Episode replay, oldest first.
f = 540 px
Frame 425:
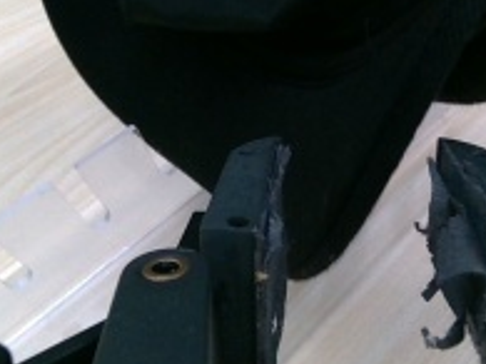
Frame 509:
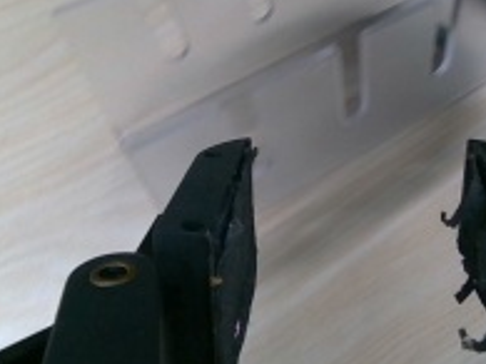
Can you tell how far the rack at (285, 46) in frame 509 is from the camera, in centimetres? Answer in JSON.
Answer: {"estimate_cm": 23.5}
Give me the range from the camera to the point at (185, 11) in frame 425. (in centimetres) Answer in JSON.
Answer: {"estimate_cm": 15.5}
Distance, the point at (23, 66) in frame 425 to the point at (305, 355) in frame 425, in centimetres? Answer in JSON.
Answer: {"estimate_cm": 25.8}
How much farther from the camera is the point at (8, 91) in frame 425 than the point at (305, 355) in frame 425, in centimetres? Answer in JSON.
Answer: {"estimate_cm": 11.5}
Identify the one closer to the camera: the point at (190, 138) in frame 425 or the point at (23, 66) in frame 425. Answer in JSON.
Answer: {"estimate": "point at (190, 138) in frame 425"}
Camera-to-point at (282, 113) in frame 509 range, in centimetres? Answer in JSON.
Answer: {"estimate_cm": 17.8}
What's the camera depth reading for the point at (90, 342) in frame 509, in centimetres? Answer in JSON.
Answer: {"estimate_cm": 6.3}
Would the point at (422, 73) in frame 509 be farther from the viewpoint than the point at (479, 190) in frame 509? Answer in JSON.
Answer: {"estimate": true}
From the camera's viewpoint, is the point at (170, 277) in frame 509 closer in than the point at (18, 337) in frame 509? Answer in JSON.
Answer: {"estimate": true}
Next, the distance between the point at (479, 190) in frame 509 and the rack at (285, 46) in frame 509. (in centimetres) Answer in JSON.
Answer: {"estimate_cm": 15.1}
